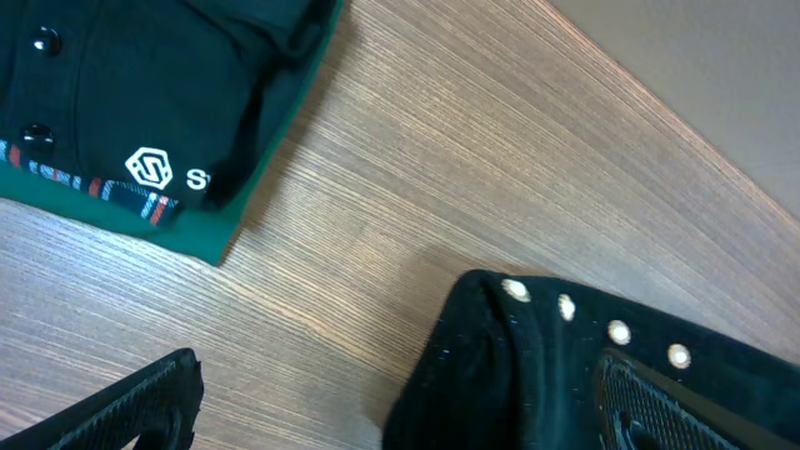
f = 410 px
Work out how the tool tip must move in its own frame to touch the black cloth at (134,75).
left by 13.1 cm; up by 5.2 cm; forward by 14.0 cm
Work out how the tool tip must move in its own frame to touch the white hexagon logo at (148,163).
left by 12.8 cm; up by 1.1 cm; forward by 12.6 cm
